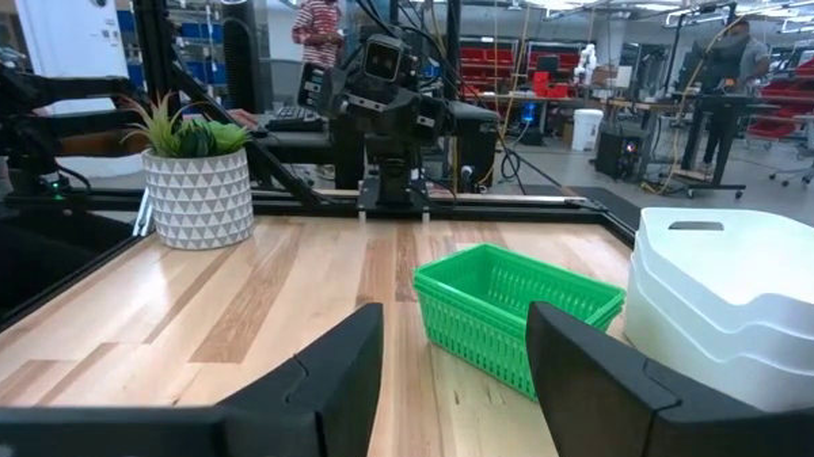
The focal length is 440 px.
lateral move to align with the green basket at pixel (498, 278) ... 3.2 inches right.
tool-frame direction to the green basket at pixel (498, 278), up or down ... Down.
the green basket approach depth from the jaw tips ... 13.4 inches.
